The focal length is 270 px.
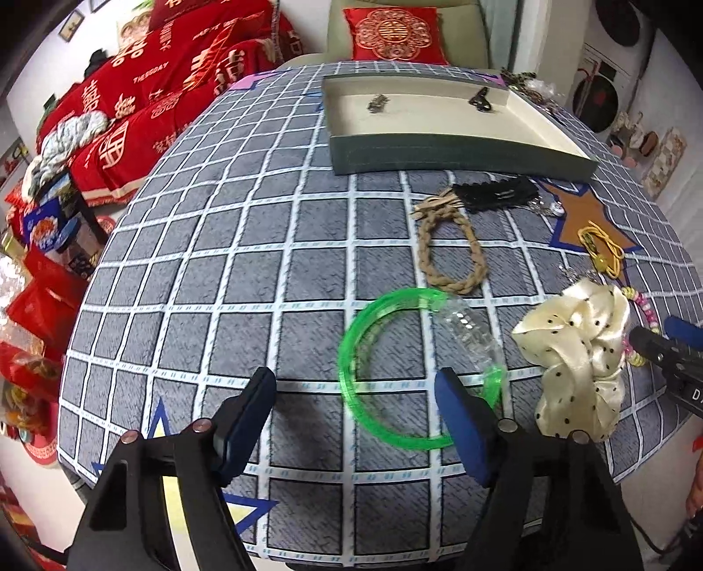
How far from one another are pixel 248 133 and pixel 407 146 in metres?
0.196

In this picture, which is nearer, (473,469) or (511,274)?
(473,469)

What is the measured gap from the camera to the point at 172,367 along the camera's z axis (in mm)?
128

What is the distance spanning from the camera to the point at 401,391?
12.0cm

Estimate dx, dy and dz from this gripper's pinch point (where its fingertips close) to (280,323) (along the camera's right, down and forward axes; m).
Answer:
(-0.039, -0.023, 0.009)

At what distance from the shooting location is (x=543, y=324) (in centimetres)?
9.9

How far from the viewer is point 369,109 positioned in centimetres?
25.2

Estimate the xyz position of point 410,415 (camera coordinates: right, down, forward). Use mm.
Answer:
(26, 53, 114)

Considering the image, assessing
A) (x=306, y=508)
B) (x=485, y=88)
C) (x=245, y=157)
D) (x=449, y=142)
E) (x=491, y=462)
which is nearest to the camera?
(x=491, y=462)

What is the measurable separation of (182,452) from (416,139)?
220mm

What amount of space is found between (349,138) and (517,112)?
323mm

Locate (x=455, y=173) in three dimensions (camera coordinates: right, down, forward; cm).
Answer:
(8.3, -10.4, 19.5)

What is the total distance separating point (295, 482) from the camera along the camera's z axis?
0.100 metres

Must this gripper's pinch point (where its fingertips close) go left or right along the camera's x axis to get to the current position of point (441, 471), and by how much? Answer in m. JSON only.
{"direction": "right", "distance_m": 0.039}

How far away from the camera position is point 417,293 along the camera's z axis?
0.446 feet

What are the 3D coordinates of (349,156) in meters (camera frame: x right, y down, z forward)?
(-0.004, -0.108, 0.183)

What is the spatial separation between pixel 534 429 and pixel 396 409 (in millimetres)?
75

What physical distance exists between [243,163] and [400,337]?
0.214m

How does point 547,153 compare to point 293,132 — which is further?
point 293,132

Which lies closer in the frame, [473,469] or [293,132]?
[473,469]

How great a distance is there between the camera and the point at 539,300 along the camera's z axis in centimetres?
13.9

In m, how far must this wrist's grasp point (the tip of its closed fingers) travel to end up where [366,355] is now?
0.010

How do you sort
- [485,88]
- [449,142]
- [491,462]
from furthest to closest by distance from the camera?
[485,88] → [449,142] → [491,462]

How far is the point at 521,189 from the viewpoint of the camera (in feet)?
0.580

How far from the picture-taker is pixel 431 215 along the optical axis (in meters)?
0.167

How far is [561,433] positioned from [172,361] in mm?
200

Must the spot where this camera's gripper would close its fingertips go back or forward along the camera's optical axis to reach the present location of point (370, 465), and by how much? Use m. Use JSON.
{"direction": "back", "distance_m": 0.027}
